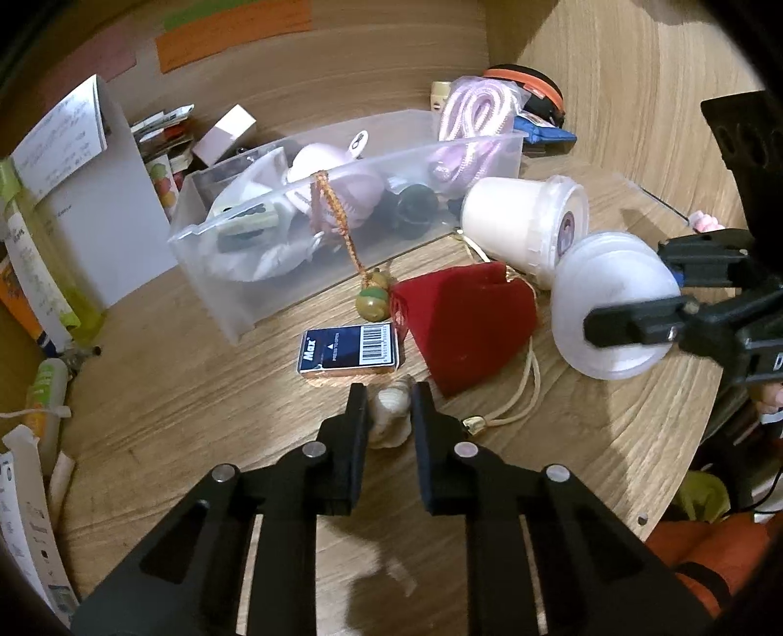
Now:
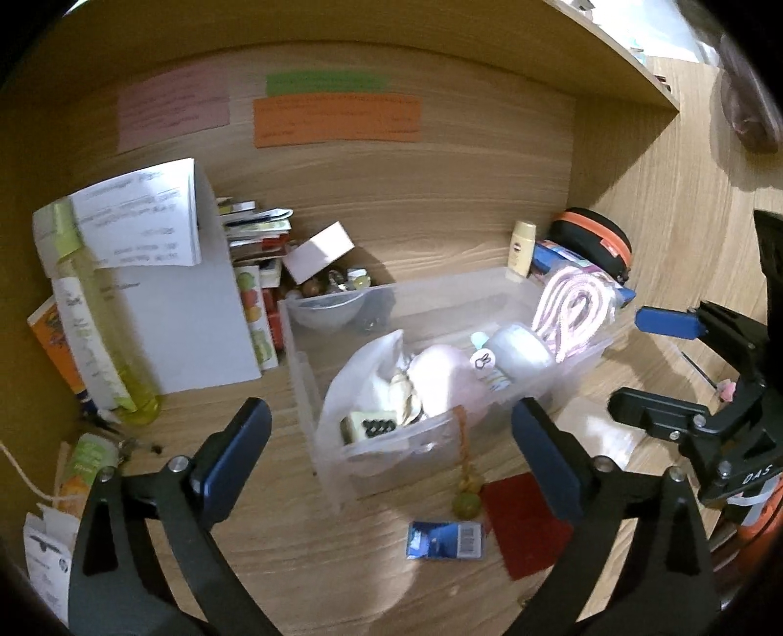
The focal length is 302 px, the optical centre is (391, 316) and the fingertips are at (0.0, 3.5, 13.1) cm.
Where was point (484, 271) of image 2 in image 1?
[392, 113]
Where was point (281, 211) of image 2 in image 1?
[185, 108]
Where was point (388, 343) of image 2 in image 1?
[267, 157]
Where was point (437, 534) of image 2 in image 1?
[334, 340]
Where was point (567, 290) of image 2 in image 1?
[469, 97]
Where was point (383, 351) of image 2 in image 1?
[261, 163]
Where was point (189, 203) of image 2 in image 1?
[94, 104]
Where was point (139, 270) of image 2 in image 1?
[67, 189]
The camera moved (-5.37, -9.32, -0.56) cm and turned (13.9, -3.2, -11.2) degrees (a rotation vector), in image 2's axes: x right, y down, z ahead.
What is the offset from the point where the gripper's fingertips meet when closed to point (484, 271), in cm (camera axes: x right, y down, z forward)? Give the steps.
Same point in image 1: (392, 113)
Lens distortion: too large to triangulate
Depth by eye ~ 32.1 cm
Right of the camera ~ 10.3 cm
Down from the camera ~ -5.0 cm
From the fingertips = (right, down, depth) - fingertips = (10.3, -5.0, 32.1) - (0.0, 3.5, 13.1) = (10.3, -8.5, 19.0) cm
If I closed now, would that point be between the fingertips? no
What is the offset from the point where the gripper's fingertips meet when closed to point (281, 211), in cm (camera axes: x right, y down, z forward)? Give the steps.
Same point in image 1: (185, 108)
Lens distortion: too large to triangulate
Depth by eye ~ 26.4 cm
Right of the camera ~ -10.6 cm
Down from the camera ~ -10.2 cm
From the fingertips = (right, down, depth) - fingertips = (-10.6, -10.2, 26.4) - (0.0, 3.5, 13.1) = (-10.6, -13.7, 13.3) cm
If I closed now, would that point be between the fingertips? no
